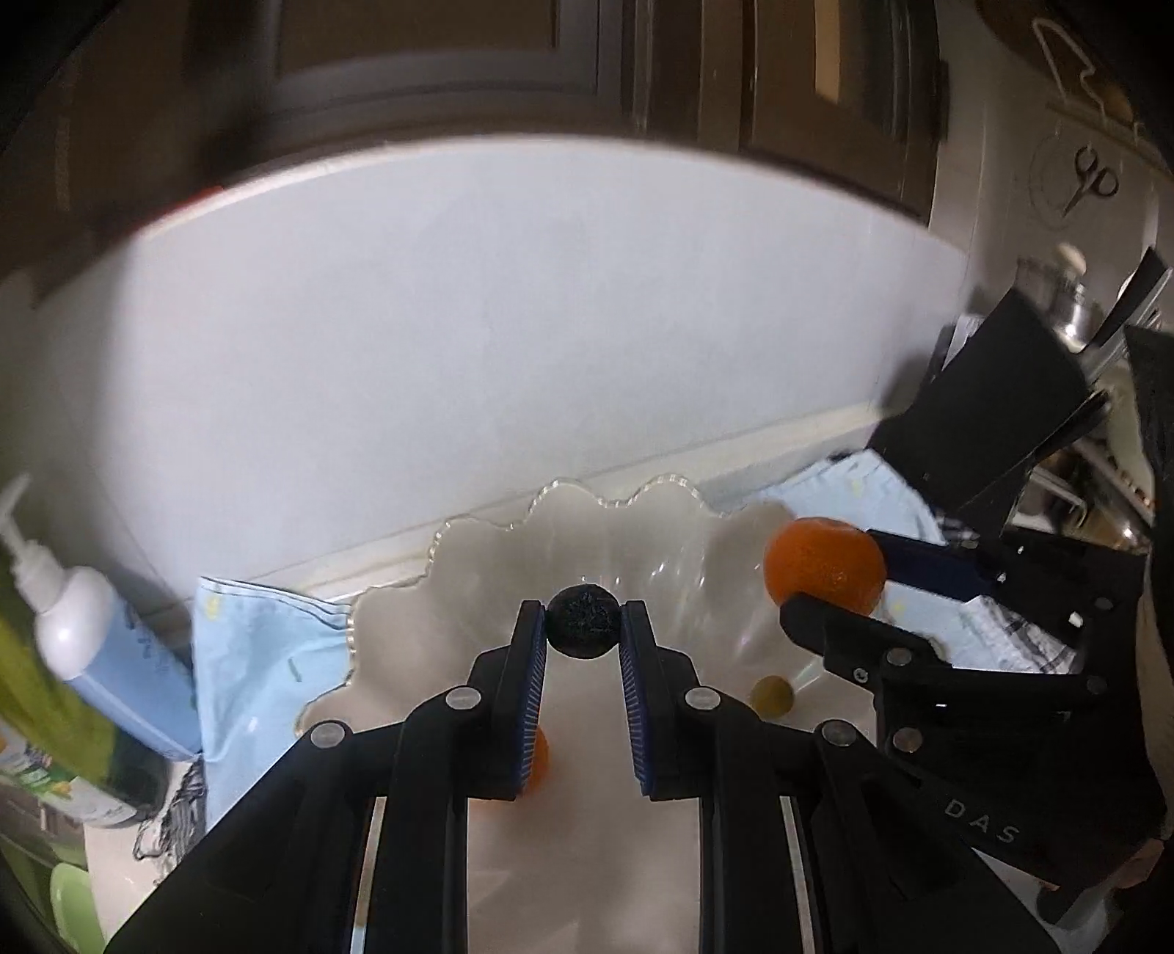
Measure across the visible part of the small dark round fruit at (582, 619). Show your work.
Actual span ≈ 2.0 cm
Opposite edges: (582, 584), (582, 659)
Apparent span = 659 − 584 = 75 px
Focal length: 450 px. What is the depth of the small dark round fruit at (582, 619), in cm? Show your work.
Distance = focal length × actual span / apparent span = 450 × 2.0 / 75 = 12.0 cm
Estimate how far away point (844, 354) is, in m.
0.319
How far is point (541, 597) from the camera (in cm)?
24.1
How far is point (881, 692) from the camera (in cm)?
8.6
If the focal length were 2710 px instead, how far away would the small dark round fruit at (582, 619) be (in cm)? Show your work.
Distance = focal length × actual span / apparent span = 2710 × 2.0 / 75 = 72.3 cm
